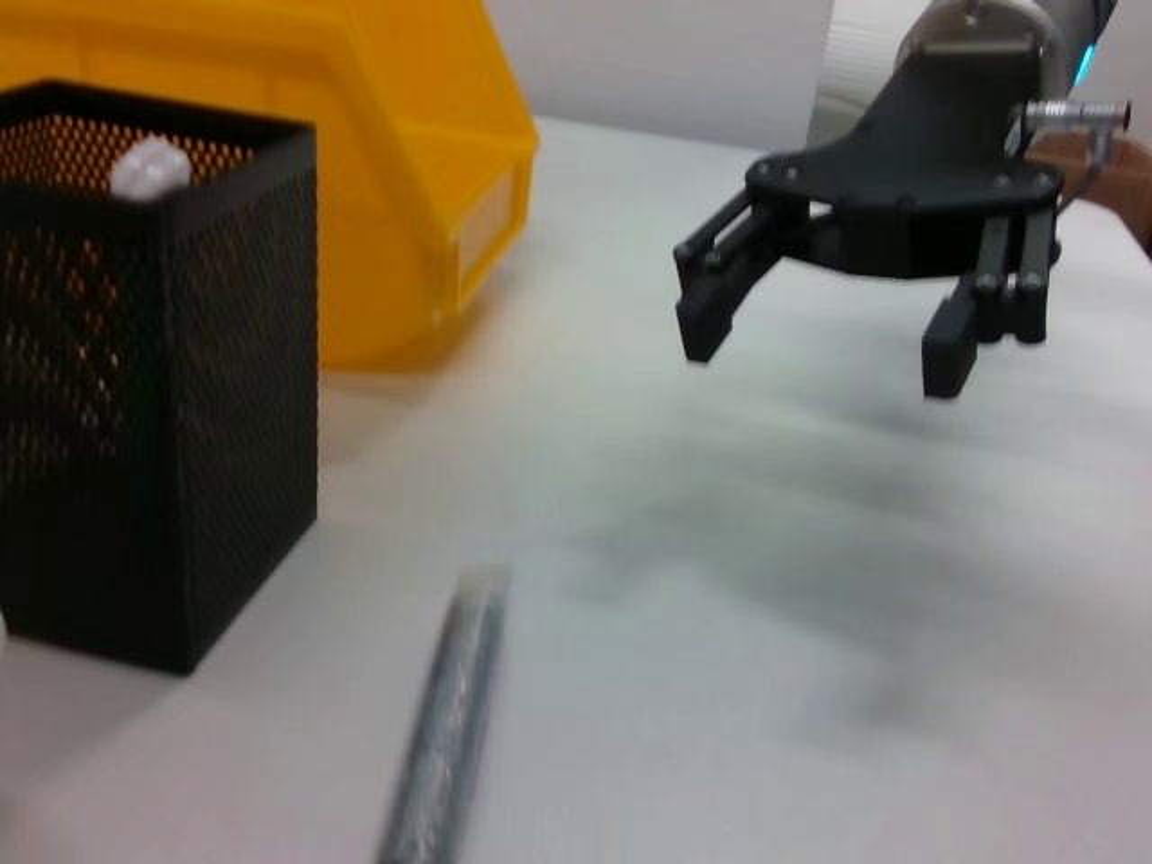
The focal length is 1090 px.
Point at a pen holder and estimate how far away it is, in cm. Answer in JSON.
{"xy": [157, 319], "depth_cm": 21.0}
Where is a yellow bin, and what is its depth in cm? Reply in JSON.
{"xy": [405, 89], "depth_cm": 46.0}
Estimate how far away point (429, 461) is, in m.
0.349
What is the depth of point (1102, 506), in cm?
36.8
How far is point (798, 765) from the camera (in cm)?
24.8
